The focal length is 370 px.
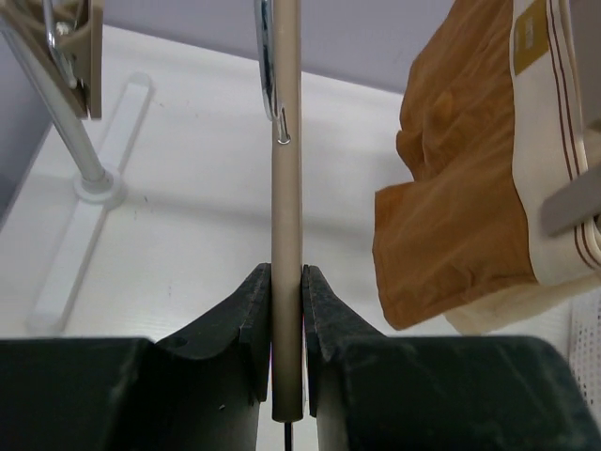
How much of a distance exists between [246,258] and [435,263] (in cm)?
27.5

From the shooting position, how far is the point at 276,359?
0.123m

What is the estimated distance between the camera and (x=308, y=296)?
4.24 inches

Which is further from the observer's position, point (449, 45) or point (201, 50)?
point (201, 50)

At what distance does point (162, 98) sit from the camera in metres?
0.550

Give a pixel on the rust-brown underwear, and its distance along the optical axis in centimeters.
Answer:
(460, 207), 24.6 centimeters

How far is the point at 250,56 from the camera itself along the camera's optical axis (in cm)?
61.9

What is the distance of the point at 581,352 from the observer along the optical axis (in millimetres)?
482

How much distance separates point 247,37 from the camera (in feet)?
1.926

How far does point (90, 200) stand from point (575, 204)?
0.472 meters

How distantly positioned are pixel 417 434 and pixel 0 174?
59.6 centimetres

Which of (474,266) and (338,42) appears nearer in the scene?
(474,266)

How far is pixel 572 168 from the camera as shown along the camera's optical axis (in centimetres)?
17.8

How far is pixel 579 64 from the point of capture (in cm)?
19.2

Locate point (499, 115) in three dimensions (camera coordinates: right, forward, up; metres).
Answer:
(0.131, 0.244, 0.078)

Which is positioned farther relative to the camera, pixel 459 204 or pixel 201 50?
pixel 201 50

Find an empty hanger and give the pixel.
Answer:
(286, 178)

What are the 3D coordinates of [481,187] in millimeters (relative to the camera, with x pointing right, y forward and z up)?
(112, 231, 27)

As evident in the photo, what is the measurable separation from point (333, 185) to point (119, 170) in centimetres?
29.6
